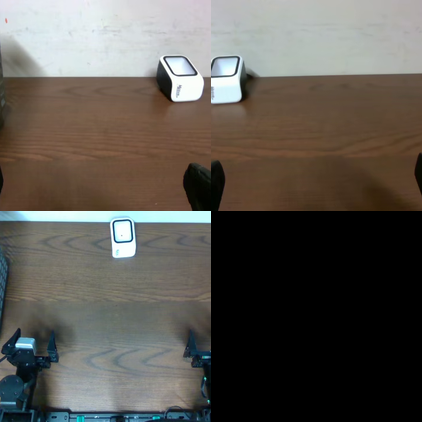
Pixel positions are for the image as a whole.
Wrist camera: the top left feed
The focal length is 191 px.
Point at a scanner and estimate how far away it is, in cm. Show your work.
Pixel: (180, 78)
Edges: (156, 78), (203, 78)
Apparent size = 203 − 156 = 47 px
True size ≈ 11.9 cm
Distance = focal length × true size / apparent size = 191 × 11.9 / 47 = 48.4 cm
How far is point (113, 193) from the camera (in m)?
0.270
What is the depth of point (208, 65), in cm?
62.3
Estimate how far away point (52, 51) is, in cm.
57.7
